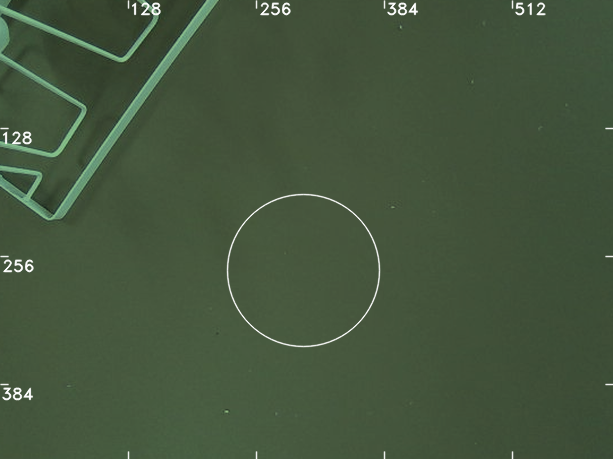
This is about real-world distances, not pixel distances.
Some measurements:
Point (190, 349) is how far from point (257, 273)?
8.0 centimeters
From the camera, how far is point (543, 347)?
39.7 centimeters
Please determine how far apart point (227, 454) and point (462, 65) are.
34.7 centimeters
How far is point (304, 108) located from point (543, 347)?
25.5 centimeters
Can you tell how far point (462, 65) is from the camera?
38.4 centimeters
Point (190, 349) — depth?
41.0 centimeters
